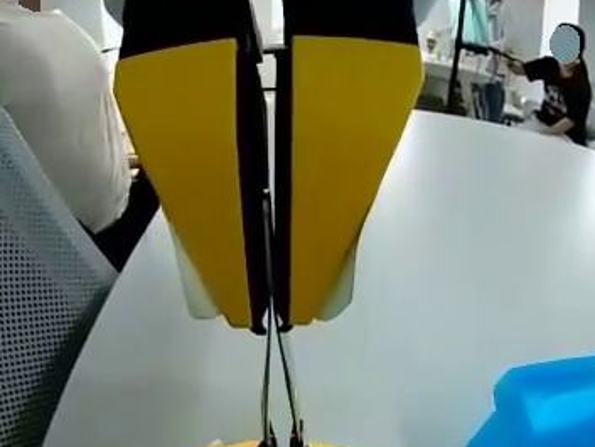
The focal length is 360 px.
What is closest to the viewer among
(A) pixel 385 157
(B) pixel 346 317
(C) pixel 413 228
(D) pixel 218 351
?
(A) pixel 385 157

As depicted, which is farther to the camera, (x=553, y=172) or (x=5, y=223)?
(x=553, y=172)

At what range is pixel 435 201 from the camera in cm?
32.1

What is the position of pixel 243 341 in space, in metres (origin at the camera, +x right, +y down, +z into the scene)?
(-0.029, 0.062, 0.179)

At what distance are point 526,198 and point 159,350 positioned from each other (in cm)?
39.0

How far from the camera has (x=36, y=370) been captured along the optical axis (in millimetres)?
154

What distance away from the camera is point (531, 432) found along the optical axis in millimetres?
80

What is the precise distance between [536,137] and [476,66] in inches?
66.17

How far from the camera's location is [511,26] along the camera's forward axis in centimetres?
294.6

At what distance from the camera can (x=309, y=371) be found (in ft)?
0.537

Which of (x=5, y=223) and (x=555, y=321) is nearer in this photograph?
(x=5, y=223)

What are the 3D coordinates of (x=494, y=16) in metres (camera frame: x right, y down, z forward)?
(1.065, -1.196, 1.502)

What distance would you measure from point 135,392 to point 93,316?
0.086 meters

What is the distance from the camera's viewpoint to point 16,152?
17.1cm

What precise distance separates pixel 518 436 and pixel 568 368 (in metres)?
0.040

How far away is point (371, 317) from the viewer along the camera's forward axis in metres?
0.195

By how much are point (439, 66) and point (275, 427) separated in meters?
2.268

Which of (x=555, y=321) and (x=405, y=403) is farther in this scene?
(x=555, y=321)

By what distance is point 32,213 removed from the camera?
18.0 cm

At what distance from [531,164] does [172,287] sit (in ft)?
1.675

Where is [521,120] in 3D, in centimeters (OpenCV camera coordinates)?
(189.5, -96.1, 253.8)

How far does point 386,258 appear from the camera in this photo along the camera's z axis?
9.56 inches

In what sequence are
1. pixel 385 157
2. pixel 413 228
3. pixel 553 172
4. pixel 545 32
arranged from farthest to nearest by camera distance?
pixel 545 32, pixel 553 172, pixel 413 228, pixel 385 157
